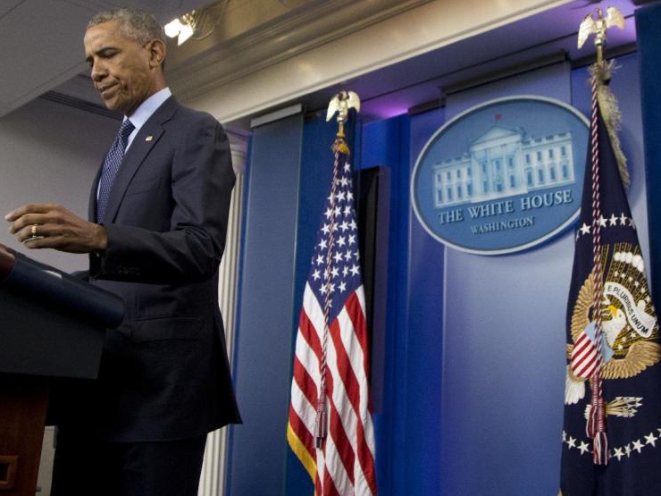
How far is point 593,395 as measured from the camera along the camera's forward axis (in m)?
2.29

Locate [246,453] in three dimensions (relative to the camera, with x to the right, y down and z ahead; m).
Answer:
(-0.39, 0.95, 3.51)

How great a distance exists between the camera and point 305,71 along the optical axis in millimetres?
3597

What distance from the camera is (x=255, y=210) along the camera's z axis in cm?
380

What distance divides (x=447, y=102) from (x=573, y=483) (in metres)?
1.76

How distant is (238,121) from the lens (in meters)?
3.95

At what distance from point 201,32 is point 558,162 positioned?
198cm

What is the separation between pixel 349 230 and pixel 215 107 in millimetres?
1240

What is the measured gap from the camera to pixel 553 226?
2909mm

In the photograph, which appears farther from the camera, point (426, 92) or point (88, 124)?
point (88, 124)

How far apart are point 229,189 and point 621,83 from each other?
7.08 ft

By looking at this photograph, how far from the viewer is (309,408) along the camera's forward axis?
122 inches

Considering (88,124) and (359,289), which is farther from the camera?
(88,124)

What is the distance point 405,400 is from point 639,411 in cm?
130

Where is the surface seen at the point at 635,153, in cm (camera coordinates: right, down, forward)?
(111, -34, 281)

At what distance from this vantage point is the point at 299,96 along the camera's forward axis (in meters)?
3.62

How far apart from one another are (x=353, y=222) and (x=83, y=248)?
2.32 metres

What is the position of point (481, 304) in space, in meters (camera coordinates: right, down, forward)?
(0.61, 0.23, 3.10)

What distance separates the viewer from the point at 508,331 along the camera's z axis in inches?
118

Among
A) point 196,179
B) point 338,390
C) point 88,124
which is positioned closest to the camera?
point 196,179

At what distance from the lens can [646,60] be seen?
8.37 feet

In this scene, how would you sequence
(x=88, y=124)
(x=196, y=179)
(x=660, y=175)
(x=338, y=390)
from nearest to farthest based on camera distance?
(x=196, y=179), (x=660, y=175), (x=338, y=390), (x=88, y=124)

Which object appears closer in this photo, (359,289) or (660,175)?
(660,175)
